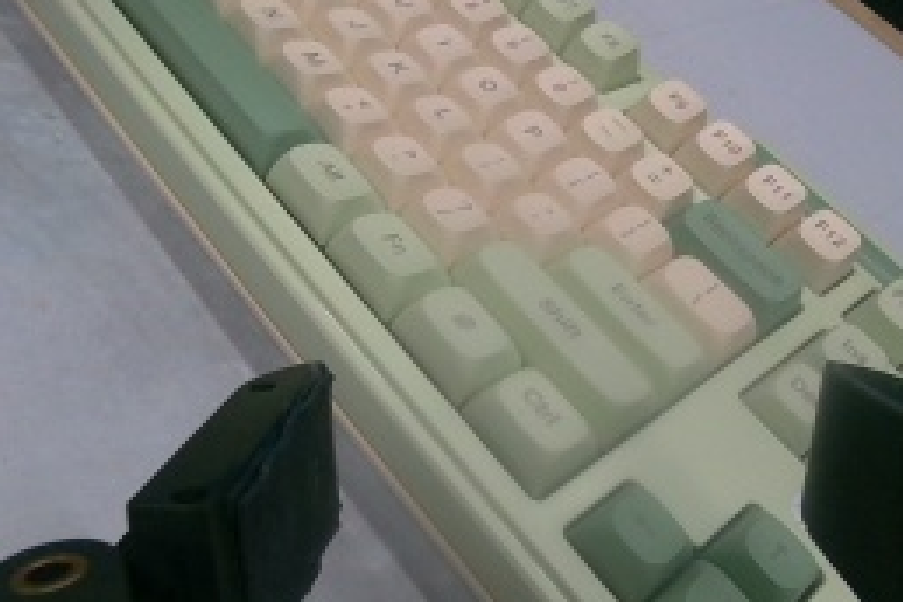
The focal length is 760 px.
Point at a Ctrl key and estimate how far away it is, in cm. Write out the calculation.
Position in the image: (533, 428)
Edge pixels: (498, 387), (572, 475)
Apparent span = sqrt((572 - 498)^2 + (475 - 387)^2) = 115 px
Physical span ≈ 2.2 cm
Distance = focal length * physical span / apparent span = 760 * 2.2 / 115 = 14.5 cm
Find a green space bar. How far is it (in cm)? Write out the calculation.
Position in the image: (232, 85)
Edge pixels: (179, 80), (232, 35)
Apparent span = sqrt((232 - 179)^2 + (80 - 35)^2) = 70 px
Physical span ≈ 1.7 cm
Distance = focal length * physical span / apparent span = 760 * 1.7 / 70 = 18.5 cm
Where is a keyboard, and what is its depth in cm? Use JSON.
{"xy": [505, 229], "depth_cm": 17.5}
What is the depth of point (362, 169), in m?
0.174
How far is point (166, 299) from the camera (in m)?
0.166
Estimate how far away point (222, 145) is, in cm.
16.9
